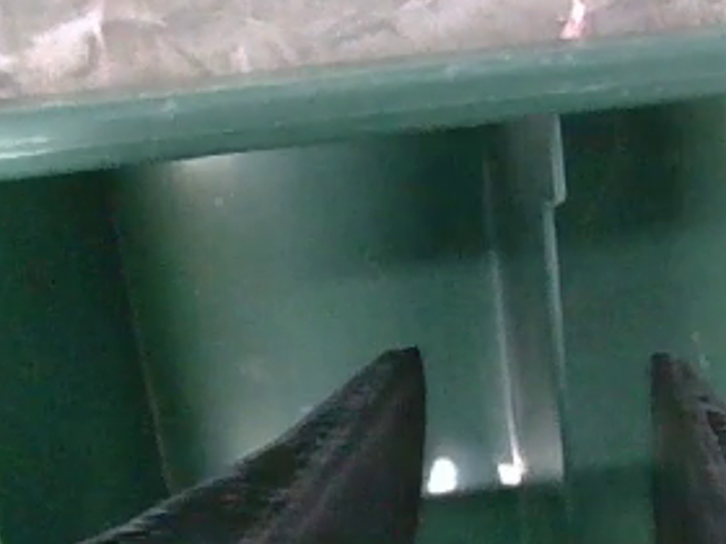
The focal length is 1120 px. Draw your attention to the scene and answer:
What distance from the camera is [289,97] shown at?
9.2 cm

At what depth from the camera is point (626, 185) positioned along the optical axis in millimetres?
177

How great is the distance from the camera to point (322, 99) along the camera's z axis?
9.2cm

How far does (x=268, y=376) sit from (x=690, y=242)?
0.07 meters

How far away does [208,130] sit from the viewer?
0.304 ft

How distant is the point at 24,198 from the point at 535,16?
77 mm

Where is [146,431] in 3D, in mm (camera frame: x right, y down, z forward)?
(-32, 25, 184)

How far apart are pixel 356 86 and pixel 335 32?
0.08 m

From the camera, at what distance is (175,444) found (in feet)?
0.63

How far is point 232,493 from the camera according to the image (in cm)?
9.8

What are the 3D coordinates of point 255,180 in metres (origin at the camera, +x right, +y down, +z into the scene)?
(-0.015, -0.014, 0.177)

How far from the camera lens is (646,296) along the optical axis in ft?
0.60

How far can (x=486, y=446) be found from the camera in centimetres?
19.1

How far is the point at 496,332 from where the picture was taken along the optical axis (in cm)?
18.5

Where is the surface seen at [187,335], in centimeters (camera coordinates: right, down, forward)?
(-2.6, 1.0, 18.5)

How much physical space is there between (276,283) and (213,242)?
0.45 inches
